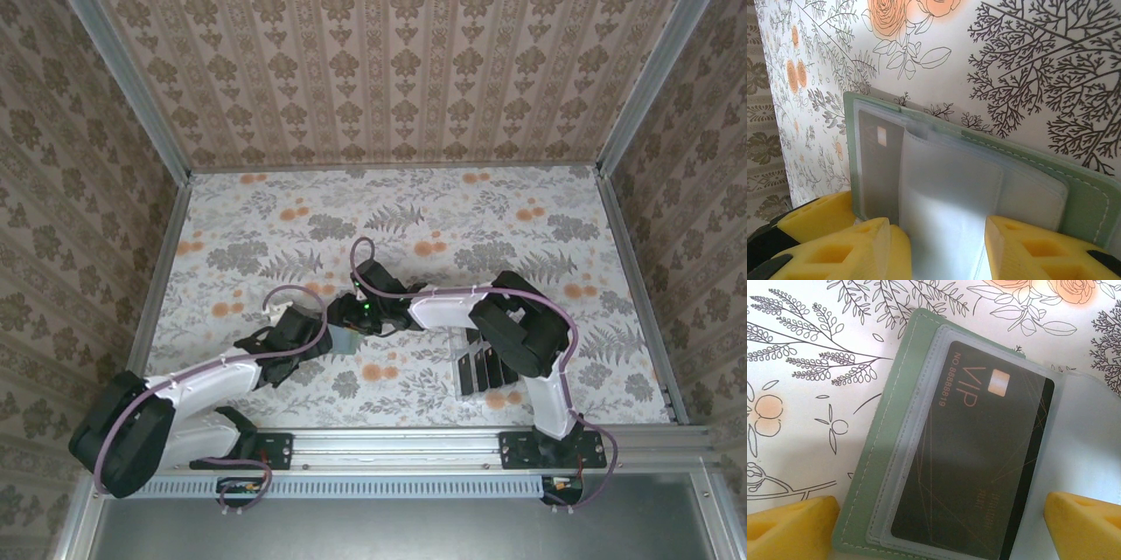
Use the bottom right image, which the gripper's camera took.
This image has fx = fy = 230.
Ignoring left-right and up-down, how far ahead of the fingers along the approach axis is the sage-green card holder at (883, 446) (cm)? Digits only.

0.8

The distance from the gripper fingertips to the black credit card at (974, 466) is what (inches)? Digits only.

0.8

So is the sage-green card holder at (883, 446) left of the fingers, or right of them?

left

